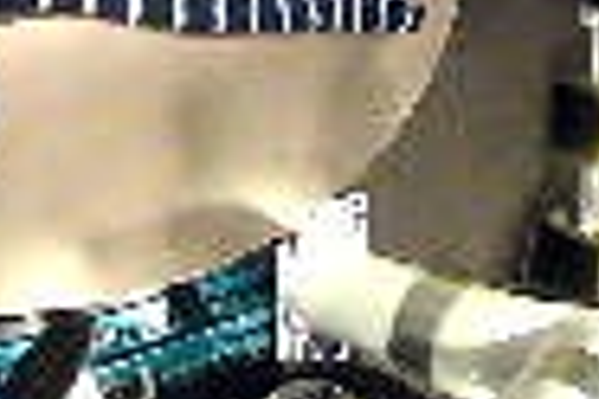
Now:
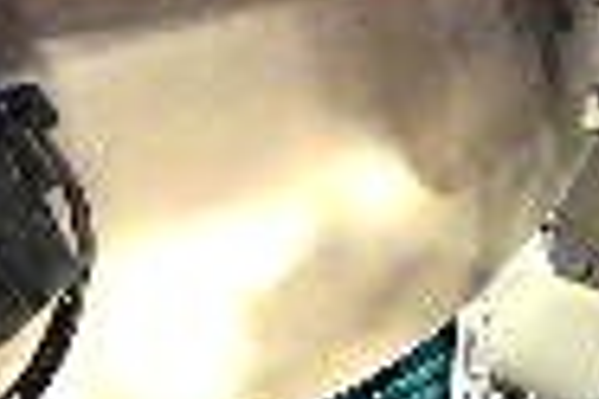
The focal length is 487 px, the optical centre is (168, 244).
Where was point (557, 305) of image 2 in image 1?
[354, 267]
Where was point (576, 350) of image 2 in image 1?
[365, 297]
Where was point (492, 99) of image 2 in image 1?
[277, 96]
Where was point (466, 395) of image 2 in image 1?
[291, 348]
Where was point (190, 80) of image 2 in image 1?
[55, 59]
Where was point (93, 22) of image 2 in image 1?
[2, 20]
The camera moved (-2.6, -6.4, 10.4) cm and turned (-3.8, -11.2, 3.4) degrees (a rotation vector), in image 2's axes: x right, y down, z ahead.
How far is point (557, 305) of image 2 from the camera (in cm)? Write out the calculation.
Same point in image 1: (354, 267)
Lens distortion: too large to triangulate
Depth by eye ≈ 29.8 cm
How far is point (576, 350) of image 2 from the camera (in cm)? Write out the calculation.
Same point in image 1: (365, 297)
Lens distortion: too large to triangulate
Depth by eye ≈ 27.1 cm
